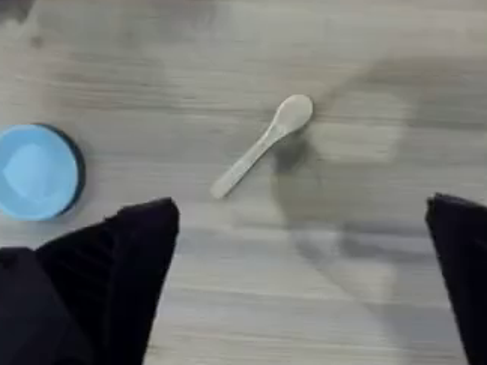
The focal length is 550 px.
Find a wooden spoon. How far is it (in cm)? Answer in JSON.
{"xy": [263, 146], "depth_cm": 43.9}
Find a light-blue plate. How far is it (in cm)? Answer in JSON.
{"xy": [30, 170], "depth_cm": 45.0}
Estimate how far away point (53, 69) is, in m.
0.444
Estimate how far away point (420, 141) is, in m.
0.434
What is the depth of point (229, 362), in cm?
46.3
